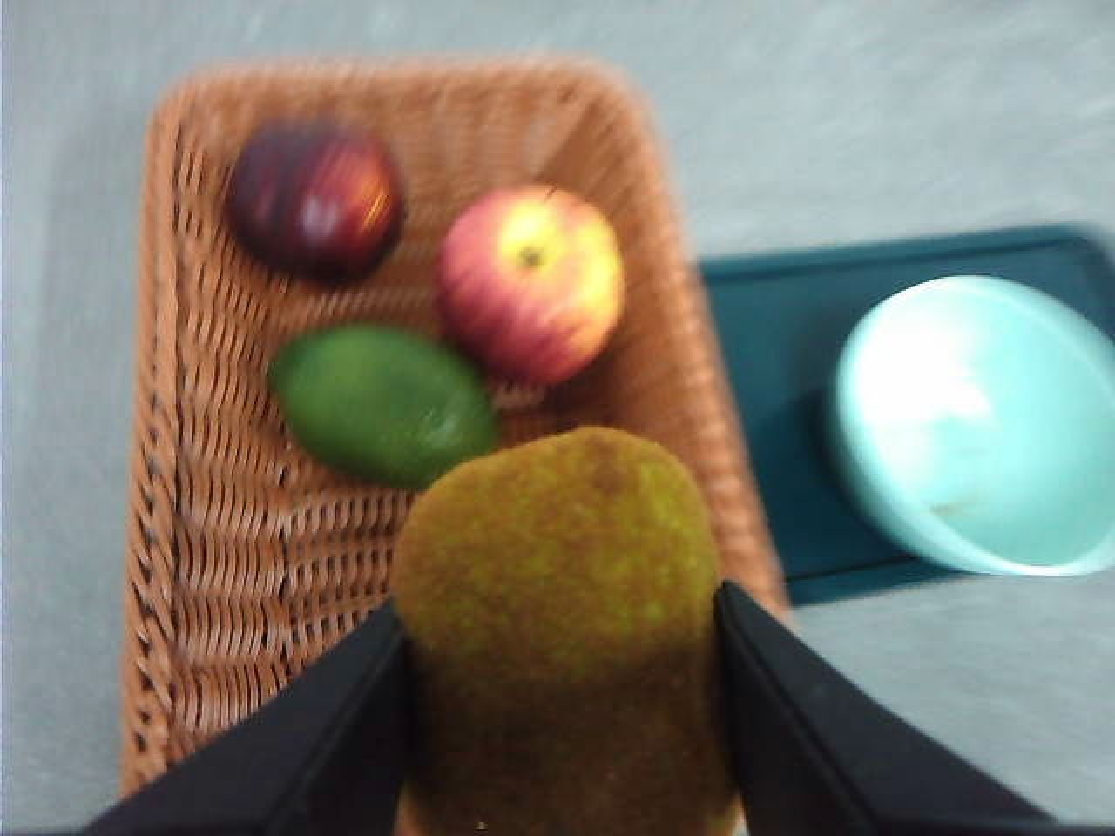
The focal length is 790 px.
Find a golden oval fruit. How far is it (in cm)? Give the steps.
Pixel: (563, 610)
Edge pixels: (412, 649), (711, 627)
Span in the image = √((711 − 412)² + (649 − 627)²) = 300 px
Physical span ≈ 3.8 cm
Depth = focal length × physical span / span in the image = 790 × 3.8 / 300 = 10.0 cm
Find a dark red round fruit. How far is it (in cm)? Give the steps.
Pixel: (317, 199)
Edge pixels: (231, 183), (401, 219)
Span in the image = √((401 − 231)² + (219 − 183)²) = 174 px
Physical span ≈ 6.4 cm
Depth = focal length × physical span / span in the image = 790 × 6.4 / 174 = 29.1 cm
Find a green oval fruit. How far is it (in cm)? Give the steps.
Pixel: (384, 401)
Edge pixels: (302, 445), (460, 357)
Span in the image = √((460 − 302)² + (445 − 357)²) = 181 px
Physical span ≈ 6.2 cm
Depth = focal length × physical span / span in the image = 790 × 6.2 / 181 = 27.1 cm
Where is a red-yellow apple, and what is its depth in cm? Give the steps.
Pixel: (530, 284)
Edge pixels: (531, 187), (531, 382)
Span in the image = 382 − 187 = 195 px
Physical span ≈ 7.2 cm
Depth = focal length × physical span / span in the image = 790 × 7.2 / 195 = 29.2 cm
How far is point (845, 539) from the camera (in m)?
0.333
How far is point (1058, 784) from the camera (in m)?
0.306
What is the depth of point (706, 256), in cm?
38.2
